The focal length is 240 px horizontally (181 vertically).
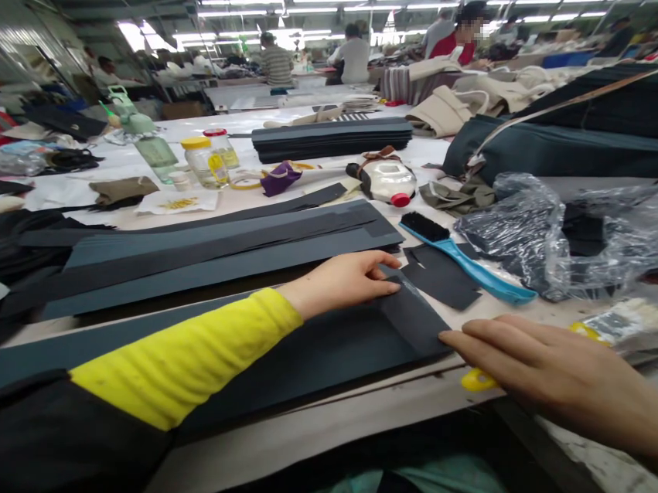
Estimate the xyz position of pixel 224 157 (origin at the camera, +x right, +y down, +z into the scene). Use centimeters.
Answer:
(-29.4, -33.1, 67.4)

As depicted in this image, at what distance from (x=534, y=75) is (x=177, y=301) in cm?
168.3

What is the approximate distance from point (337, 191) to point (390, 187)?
122 millimetres

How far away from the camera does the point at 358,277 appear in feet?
0.68

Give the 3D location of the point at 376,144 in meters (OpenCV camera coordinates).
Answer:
(0.134, -0.393, 0.703)

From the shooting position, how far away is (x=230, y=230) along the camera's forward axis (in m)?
0.36

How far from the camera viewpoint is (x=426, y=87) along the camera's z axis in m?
1.16

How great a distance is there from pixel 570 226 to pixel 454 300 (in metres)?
0.23

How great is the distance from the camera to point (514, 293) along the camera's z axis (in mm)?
290

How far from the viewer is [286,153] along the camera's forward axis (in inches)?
26.96

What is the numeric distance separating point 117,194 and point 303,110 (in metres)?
1.29

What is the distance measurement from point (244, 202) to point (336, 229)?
0.27 meters

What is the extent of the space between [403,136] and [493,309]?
66.1 cm

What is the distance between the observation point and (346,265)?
0.21 metres

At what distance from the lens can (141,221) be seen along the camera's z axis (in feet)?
1.56

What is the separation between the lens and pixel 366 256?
232 millimetres

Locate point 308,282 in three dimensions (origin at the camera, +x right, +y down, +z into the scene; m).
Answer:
(-0.017, 0.037, 0.189)

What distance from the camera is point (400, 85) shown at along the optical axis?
53.72 inches
